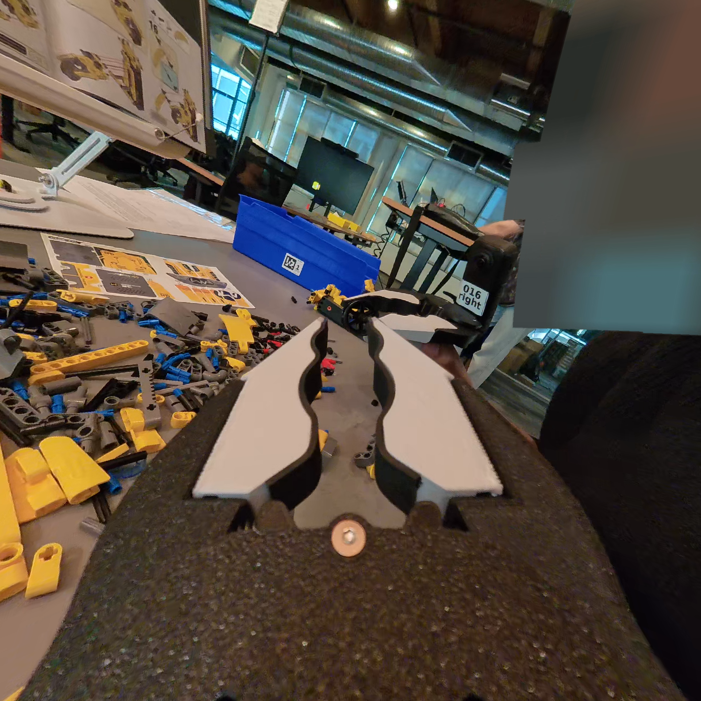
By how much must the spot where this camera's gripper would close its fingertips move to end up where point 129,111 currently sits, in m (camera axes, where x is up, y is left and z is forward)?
(0.244, 0.239, 0.165)

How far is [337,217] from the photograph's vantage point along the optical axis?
4.345 m

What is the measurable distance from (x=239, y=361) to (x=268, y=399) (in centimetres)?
19.8

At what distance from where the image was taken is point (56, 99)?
0.269 m

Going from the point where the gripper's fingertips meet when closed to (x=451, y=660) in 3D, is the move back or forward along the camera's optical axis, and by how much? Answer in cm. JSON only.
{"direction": "back", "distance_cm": 11.3}

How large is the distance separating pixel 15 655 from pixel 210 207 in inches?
99.55

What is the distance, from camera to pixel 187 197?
7.163 feet

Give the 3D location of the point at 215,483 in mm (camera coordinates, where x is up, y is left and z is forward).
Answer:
(-29, 30, 65)

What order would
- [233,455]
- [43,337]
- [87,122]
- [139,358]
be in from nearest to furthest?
[233,455] < [43,337] < [139,358] < [87,122]

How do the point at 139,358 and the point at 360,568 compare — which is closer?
the point at 360,568

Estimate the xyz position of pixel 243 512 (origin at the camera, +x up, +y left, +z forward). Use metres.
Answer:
(-0.033, 0.022, 0.061)

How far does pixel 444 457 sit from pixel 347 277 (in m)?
0.521

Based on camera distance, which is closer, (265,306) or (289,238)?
(265,306)

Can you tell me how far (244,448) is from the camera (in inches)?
2.84

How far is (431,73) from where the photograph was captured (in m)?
3.917

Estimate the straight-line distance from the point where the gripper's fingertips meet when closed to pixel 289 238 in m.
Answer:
0.471

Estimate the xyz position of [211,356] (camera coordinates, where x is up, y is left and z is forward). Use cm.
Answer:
(-0.5, 12.6, 26.7)

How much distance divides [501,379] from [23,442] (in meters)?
4.343

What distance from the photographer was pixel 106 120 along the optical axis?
1.001 feet

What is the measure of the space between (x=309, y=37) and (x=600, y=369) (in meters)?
6.291

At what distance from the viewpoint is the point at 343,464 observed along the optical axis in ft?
0.756

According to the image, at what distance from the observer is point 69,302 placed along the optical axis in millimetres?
232

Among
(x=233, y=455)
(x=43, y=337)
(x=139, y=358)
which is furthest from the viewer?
(x=139, y=358)

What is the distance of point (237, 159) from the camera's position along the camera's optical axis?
1.854 metres

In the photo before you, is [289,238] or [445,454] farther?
[289,238]

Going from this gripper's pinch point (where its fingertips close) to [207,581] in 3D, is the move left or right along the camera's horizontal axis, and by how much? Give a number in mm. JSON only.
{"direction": "left", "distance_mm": 23}

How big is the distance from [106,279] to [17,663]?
0.302 metres
